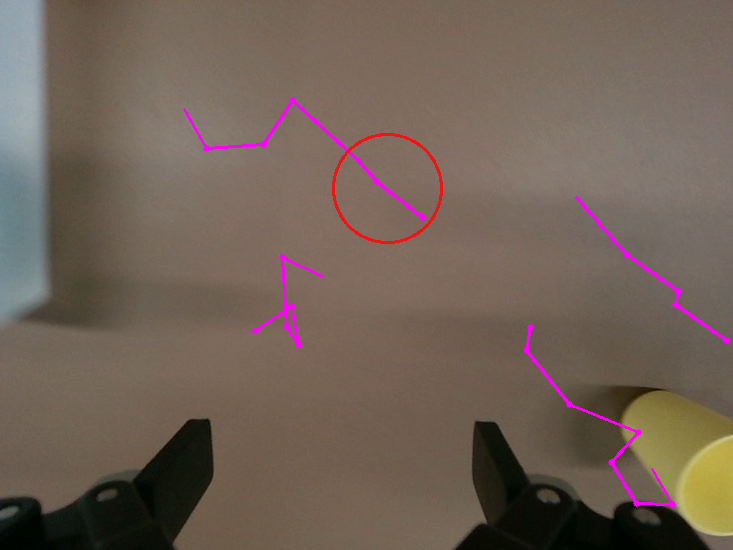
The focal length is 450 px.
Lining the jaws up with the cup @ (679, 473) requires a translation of 215 millimetres to the right and 77 millimetres down.
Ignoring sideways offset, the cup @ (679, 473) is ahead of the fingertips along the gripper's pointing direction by 121 millimetres.
